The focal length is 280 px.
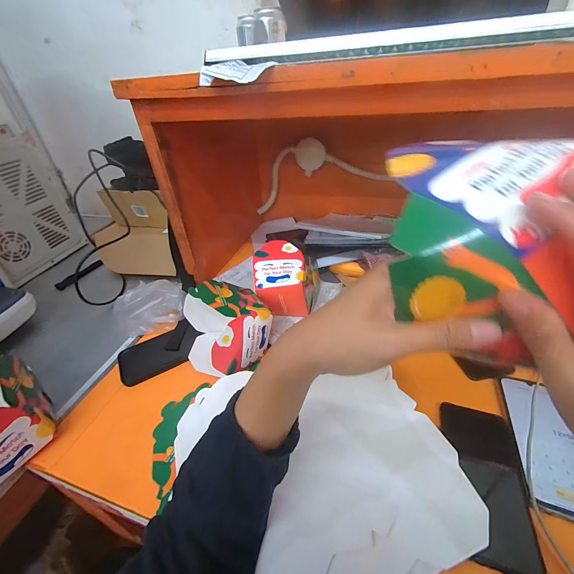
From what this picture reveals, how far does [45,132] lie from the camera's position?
979mm

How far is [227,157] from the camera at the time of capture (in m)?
0.713

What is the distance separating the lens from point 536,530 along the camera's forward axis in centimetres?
27.6

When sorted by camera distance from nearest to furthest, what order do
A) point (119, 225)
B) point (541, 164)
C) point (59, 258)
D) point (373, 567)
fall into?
point (541, 164) < point (373, 567) < point (119, 225) < point (59, 258)

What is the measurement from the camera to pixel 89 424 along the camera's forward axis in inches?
15.56

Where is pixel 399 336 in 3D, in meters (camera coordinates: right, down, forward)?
(0.061, 0.027, 0.150)

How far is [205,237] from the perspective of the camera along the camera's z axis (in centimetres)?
65.4

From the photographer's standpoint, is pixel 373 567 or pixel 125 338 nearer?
pixel 373 567

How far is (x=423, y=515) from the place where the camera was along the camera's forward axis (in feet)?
0.890

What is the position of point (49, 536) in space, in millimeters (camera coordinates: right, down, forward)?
(-649, 684, 755)

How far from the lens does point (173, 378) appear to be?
0.472m

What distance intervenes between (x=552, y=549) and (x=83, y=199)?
1.440m

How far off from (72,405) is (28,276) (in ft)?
1.925

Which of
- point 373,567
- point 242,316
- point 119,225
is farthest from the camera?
point 119,225

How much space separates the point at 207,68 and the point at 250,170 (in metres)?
0.495

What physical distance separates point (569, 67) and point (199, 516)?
20.35 inches

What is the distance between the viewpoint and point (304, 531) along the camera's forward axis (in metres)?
0.270

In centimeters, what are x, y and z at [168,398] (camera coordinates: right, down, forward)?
(-19.6, 18.4, 45.6)

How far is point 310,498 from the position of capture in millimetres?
294

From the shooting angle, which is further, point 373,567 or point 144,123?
point 144,123

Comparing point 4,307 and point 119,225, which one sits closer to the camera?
point 4,307

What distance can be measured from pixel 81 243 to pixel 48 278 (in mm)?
146

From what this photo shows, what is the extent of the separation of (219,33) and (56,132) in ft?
2.369
